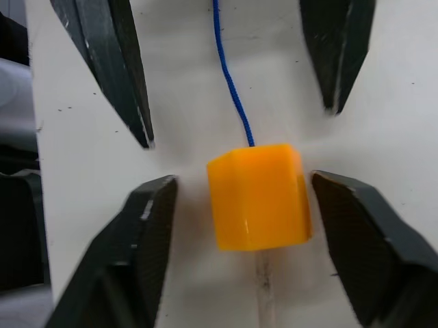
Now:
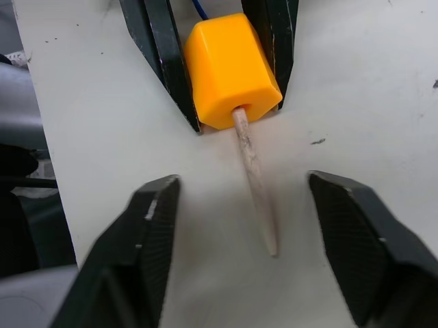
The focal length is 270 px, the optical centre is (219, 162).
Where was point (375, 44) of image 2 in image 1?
[422, 162]
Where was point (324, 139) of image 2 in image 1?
hidden
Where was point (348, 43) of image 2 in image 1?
[391, 157]
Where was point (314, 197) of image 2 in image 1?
on the gripper
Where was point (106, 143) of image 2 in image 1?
hidden
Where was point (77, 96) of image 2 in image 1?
[84, 180]
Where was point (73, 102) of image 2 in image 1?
[79, 187]
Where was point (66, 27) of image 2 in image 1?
[84, 95]
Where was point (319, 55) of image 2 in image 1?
[356, 169]
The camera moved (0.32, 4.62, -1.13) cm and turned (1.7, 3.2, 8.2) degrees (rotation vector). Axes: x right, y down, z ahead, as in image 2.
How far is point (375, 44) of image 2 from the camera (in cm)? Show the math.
Match in image 1: (422, 162)
Lens distortion: small
Without the rotation = (422, 162) rotated by (-1.7, -3.2, -8.2) degrees = (398, 143)
Shift in y = 143 - 44 = 99 px
Pixels from centre = 143 - 162 = -19 px
Depth = (focal length · move down - pixels from centre · move ahead) / shift = (270 · 4.62 - (-19) · (-1.13)) / 99 = (1247.4 - 21.47) / 99 = 1225.93 / 99 = 12.4 cm
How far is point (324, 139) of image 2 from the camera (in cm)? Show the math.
Match in image 1: hidden, so can't triangulate
Depth ≈ 10.9 cm
